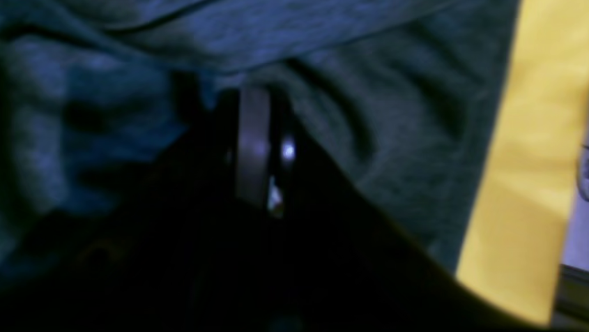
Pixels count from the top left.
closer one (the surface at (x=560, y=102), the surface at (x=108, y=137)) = surface at (x=108, y=137)
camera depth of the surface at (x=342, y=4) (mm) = 118
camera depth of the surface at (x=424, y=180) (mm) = 145
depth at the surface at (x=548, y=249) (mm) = 193
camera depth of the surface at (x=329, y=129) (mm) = 127
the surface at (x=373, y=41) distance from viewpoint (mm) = 133
